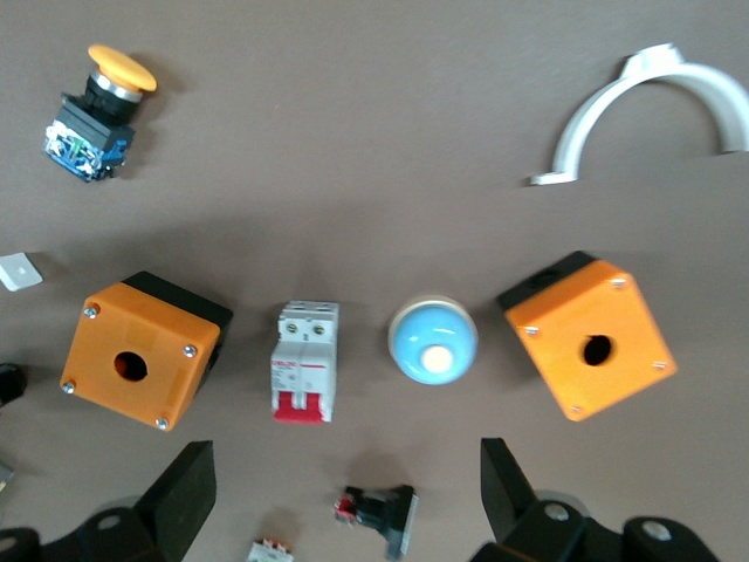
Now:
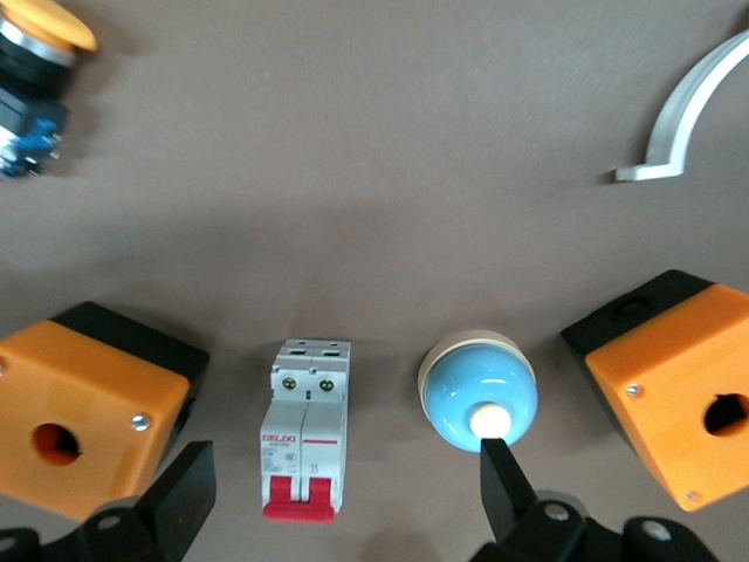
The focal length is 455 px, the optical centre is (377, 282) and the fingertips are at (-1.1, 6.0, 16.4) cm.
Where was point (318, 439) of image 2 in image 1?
[312, 364]
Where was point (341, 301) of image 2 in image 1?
[331, 272]
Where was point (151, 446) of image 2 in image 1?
[195, 370]
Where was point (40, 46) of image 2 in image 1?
[120, 90]
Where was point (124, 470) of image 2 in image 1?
[177, 387]
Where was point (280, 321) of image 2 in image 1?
[286, 287]
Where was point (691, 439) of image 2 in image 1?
[574, 368]
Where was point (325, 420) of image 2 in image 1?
[317, 352]
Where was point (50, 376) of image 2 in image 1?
[128, 317]
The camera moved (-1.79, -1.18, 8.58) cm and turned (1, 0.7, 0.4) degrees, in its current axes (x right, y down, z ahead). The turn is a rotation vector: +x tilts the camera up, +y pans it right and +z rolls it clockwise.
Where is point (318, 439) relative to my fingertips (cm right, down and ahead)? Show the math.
In image 1: (312, 364)
Lens distortion: small
Without the rotation = (312, 364) rotated by (-1, -0.7, -0.4) degrees = (307, 373)
Disparity in y = 373 - 439 = -66 px
Pixels from centre = 373 - 282 = 91 px
Depth = (focal length · move down - pixels from centre · move ahead) / disparity = (455 · (-1.18) - 91 · 8.58) / (-66) = (-536.9 - 780.78) / (-66) = -1317.68 / (-66) = 20.0 cm
Right of the camera = (x - centre x) · depth / focal length = (318 - 377) · 20.0 / 455 = -2.6 cm
Down from the camera = (y - centre y) · depth / focal length = (439 - 282) · 20.0 / 455 = 6.9 cm
Offset = (right, down, depth) - fingertips = (-2.6, 6.9, 20.0) - (-1.1, 6.0, 16.4) = (-1.5, 0.9, 3.6) cm
Would the fingertips close on that exact spot? no
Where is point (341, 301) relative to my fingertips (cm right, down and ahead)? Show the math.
In image 1: (331, 272)
Lens distortion: small
Without the rotation = (331, 272) rotated by (-1, -0.7, -0.4) degrees = (325, 280)
Disparity in y = 280 - 301 = -21 px
Pixels from centre = 280 - 282 = -2 px
Depth = (focal length · move down - pixels from centre · move ahead) / disparity = (455 · (-1.18) - (-2) · 8.58) / (-21) = (-536.9 - (-17.16)) / (-21) = -519.74 / (-21) = 24.7 cm
Right of the camera = (x - centre x) · depth / focal length = (341 - 377) · 24.7 / 455 = -2.0 cm
Down from the camera = (y - centre y) · depth / focal length = (301 - 282) · 24.7 / 455 = 1.0 cm
Offset = (right, down, depth) - fingertips = (-2.0, 1.0, 24.7) - (-1.1, 6.0, 16.4) = (-0.9, -5.0, 8.3) cm
Would the fingertips close on that exact spot? no
